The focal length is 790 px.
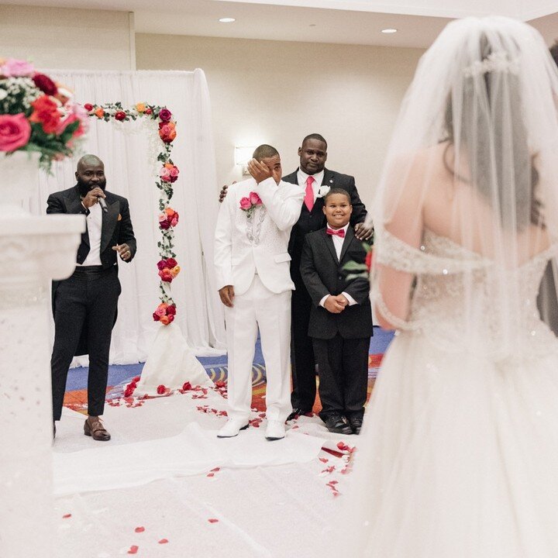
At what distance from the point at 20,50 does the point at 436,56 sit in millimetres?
6261

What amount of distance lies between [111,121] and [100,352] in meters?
3.00

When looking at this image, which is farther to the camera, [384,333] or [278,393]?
[384,333]

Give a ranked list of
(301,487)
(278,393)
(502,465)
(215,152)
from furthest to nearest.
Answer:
(215,152)
(278,393)
(301,487)
(502,465)

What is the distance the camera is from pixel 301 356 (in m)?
5.23

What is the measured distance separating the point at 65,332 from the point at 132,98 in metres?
3.57

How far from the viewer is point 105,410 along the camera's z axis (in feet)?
18.7

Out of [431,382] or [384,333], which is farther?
[384,333]

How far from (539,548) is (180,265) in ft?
20.5

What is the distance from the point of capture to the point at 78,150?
2.22 meters

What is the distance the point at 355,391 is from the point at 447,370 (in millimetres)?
2941

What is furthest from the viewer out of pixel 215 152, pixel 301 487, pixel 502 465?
pixel 215 152

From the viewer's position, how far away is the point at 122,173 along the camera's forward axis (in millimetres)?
7562

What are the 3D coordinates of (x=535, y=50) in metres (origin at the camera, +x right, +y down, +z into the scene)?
(0.63, -0.56, 1.93)

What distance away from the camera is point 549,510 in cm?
185

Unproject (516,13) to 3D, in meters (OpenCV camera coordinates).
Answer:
(2.54, -2.84, 8.45)

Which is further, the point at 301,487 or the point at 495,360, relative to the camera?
the point at 301,487

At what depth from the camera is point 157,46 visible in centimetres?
871

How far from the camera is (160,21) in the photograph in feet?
26.7

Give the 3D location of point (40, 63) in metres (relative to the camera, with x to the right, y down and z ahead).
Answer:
(-2.23, -2.01, 7.38)

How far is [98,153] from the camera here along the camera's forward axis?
7.50m

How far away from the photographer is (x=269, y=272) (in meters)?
4.78

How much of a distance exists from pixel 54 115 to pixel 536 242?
49.4 inches
